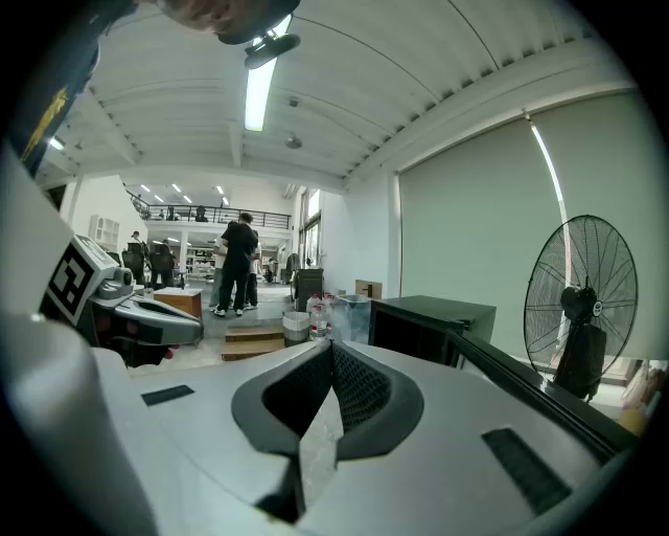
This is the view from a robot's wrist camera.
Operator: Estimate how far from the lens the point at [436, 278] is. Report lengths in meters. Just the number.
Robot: 1.55
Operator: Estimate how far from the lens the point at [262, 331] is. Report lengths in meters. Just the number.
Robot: 2.08
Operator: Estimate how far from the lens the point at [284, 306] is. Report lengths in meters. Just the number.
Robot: 3.47
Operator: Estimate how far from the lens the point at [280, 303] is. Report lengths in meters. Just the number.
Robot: 3.67
